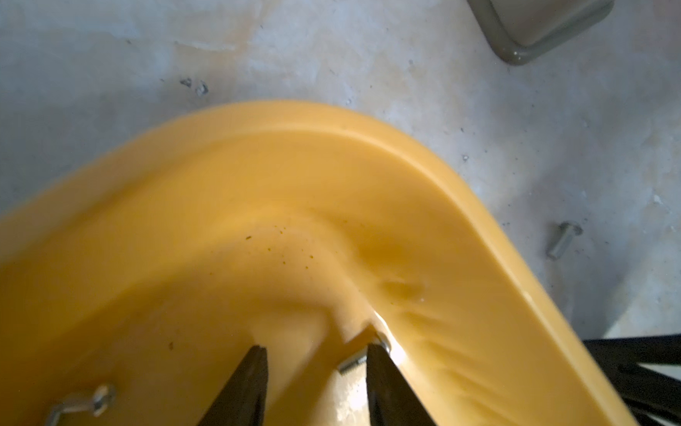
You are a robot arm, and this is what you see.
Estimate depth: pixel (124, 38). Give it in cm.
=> Close to 9.9 centimeters.
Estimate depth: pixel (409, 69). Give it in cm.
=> Close to 13.8 centimeters.
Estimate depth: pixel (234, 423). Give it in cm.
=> Close to 6.1 centimeters.
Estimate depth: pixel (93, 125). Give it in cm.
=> Close to 9.2 centimeters.
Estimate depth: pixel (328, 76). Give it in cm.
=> Close to 12.4 centimeters.
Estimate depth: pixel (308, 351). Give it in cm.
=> Close to 10.2 centimeters.
